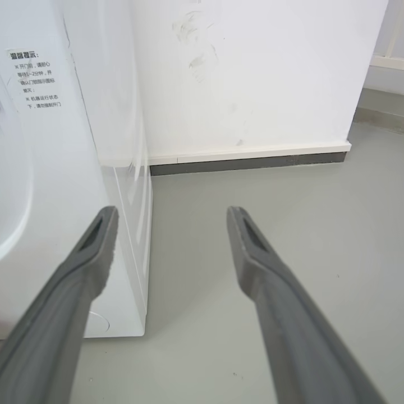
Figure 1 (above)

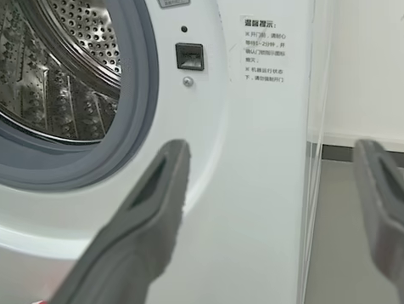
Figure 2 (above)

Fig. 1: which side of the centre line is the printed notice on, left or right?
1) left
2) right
1) left
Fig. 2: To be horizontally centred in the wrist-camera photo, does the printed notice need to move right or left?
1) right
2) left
2) left
